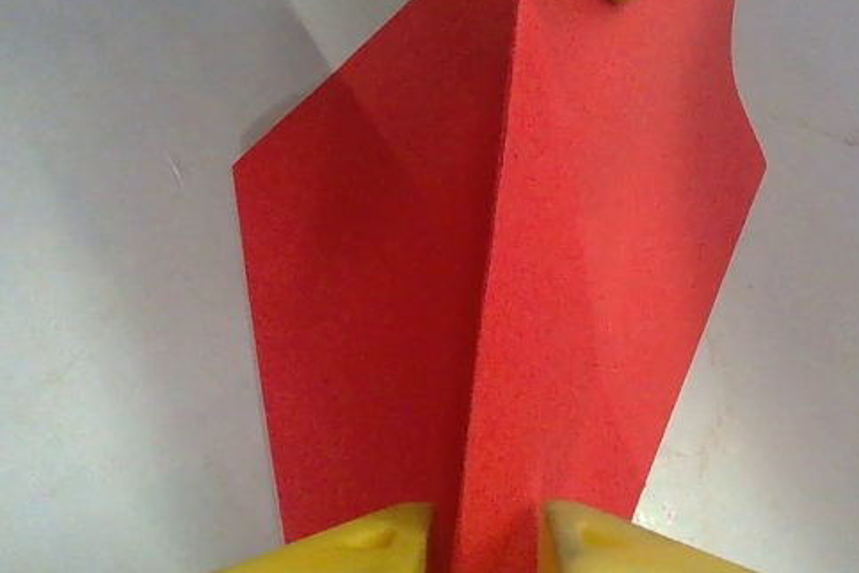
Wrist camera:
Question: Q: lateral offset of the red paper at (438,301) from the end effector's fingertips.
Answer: Left by 9 mm

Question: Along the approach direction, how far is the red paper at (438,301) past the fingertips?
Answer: About 43 mm

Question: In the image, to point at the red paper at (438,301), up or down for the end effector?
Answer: Up

